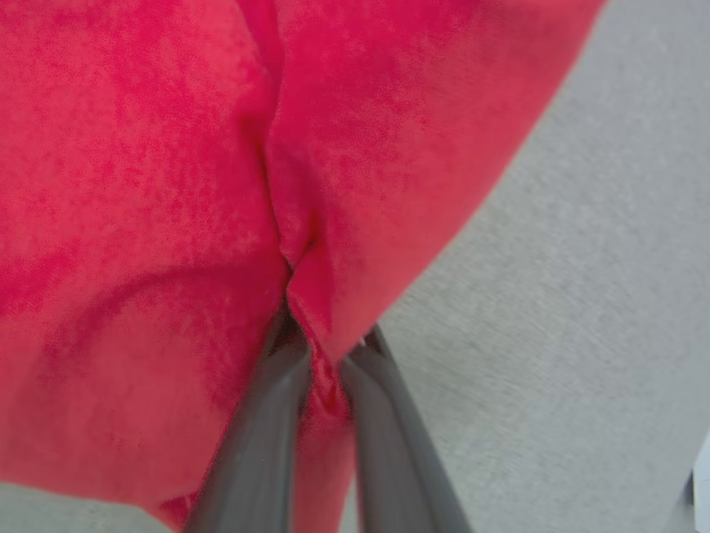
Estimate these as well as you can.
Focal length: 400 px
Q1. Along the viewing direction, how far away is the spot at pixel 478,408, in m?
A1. 0.170 m.

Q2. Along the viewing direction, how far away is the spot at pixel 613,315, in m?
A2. 0.189 m.

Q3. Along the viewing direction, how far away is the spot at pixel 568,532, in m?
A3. 0.196 m.

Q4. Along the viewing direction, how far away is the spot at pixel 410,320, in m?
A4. 0.152 m.

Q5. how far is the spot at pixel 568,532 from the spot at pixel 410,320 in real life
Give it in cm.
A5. 14.4 cm.

